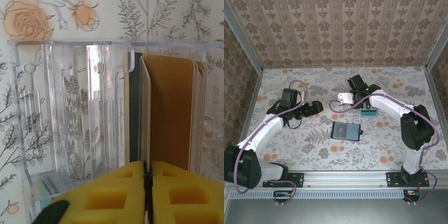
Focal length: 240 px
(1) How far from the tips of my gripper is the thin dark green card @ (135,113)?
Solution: 35mm.
